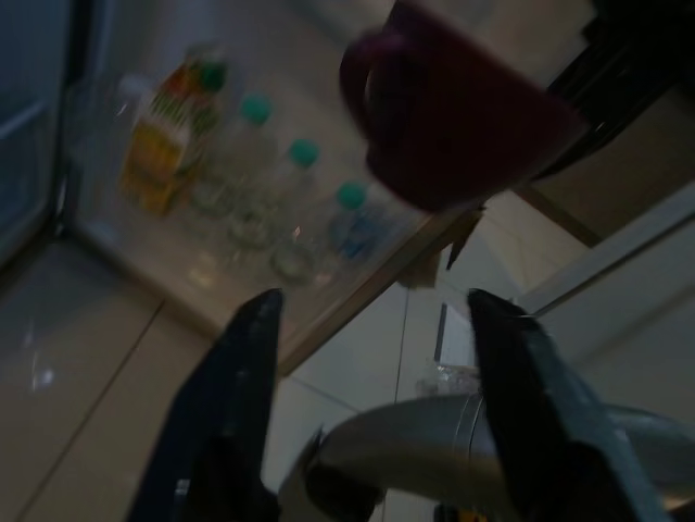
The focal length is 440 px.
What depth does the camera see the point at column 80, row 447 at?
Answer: 63.8cm
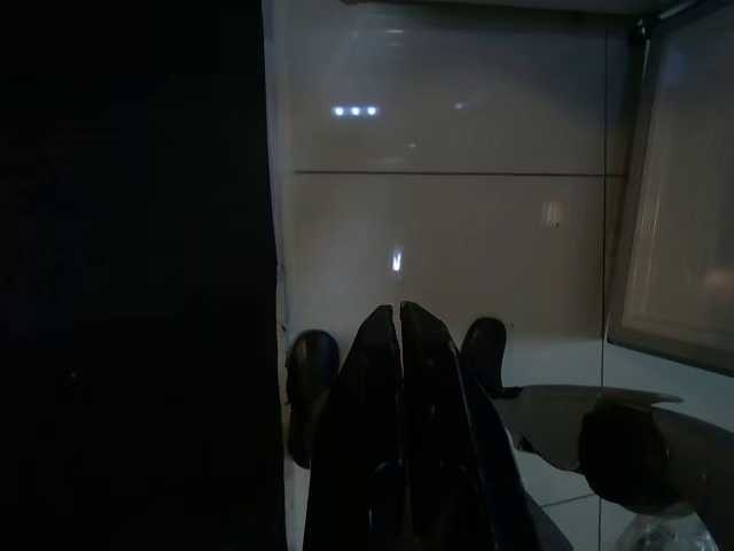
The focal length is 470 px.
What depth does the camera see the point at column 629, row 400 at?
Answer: 39.8cm
